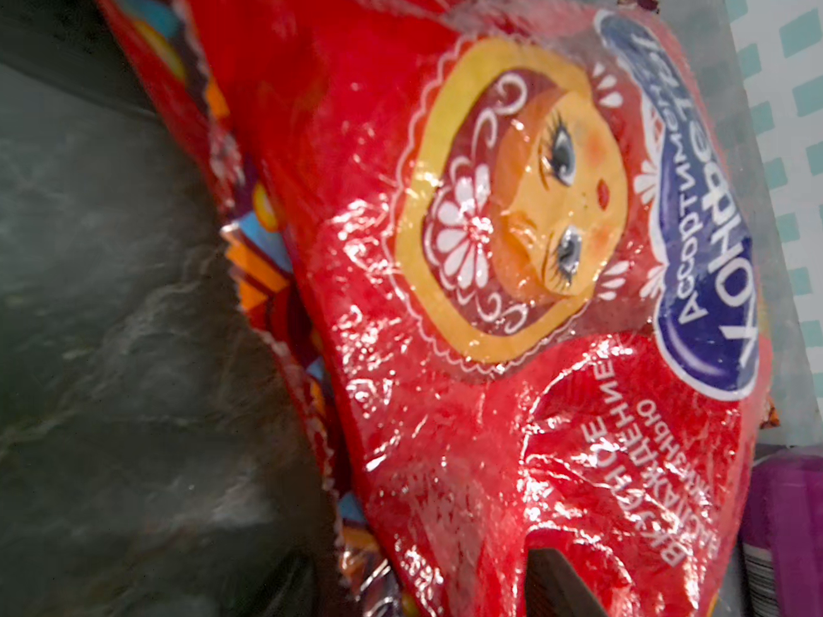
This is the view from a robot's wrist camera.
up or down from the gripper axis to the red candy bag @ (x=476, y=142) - up
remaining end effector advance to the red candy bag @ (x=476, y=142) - 2.8 centimetres
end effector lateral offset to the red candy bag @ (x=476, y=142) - 1.2 centimetres to the right
